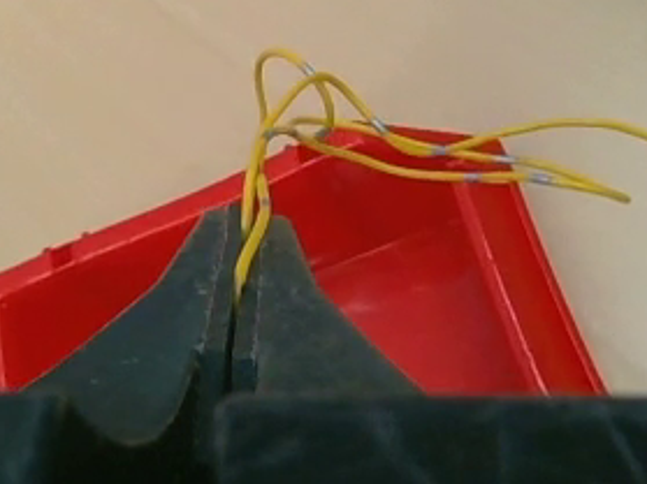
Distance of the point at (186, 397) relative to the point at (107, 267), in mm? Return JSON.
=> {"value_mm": 226}
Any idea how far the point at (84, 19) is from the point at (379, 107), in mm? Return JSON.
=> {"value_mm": 158}
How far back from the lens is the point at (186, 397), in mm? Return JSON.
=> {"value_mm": 77}
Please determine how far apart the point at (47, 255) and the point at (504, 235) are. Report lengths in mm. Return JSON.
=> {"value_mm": 146}
